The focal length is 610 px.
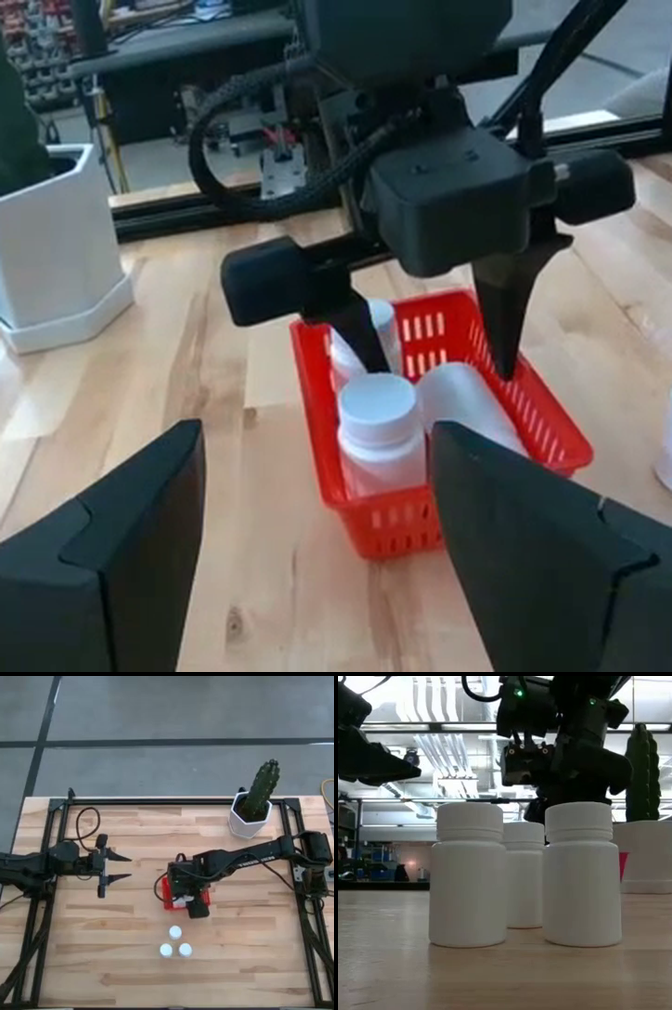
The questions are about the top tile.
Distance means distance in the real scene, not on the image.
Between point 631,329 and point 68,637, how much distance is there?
1.422 ft

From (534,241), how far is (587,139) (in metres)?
0.46

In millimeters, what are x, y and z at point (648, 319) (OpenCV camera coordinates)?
(206, -11, 427)

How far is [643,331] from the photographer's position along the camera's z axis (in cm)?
41.9

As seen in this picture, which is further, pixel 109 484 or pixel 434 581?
pixel 434 581

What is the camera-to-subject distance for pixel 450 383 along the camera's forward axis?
34.3 centimetres

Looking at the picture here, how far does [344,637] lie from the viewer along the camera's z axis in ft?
0.86

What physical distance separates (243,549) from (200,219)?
43.6 cm

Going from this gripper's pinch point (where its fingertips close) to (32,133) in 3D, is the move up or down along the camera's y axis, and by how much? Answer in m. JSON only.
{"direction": "up", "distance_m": 0.181}

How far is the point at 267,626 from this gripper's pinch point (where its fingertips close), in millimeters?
196

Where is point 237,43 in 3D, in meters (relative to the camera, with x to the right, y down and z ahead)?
(-0.147, -0.434, 0.886)

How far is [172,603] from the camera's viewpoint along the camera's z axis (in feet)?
0.26

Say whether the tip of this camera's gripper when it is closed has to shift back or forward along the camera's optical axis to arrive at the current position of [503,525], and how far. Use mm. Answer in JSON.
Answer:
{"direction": "back", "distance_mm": 28}

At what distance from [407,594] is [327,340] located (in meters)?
0.15

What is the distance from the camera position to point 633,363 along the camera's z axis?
393 mm

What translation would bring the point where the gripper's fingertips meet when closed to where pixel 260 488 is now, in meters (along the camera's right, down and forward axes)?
(-0.040, 0.066, 0.230)

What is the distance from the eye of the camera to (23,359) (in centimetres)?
48.2

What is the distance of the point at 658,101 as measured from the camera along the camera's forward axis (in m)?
0.67

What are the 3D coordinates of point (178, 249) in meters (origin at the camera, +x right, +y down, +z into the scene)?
(-0.167, -0.091, 0.622)

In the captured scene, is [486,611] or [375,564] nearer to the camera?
[486,611]

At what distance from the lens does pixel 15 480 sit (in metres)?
0.36

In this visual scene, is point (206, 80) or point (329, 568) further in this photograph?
point (206, 80)

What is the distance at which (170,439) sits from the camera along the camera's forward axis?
0.307 ft

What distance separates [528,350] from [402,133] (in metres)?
0.22

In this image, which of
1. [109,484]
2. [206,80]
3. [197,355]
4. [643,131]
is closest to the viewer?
[109,484]

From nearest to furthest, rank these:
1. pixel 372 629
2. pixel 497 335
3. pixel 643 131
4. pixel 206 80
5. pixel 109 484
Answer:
pixel 109 484, pixel 372 629, pixel 497 335, pixel 643 131, pixel 206 80
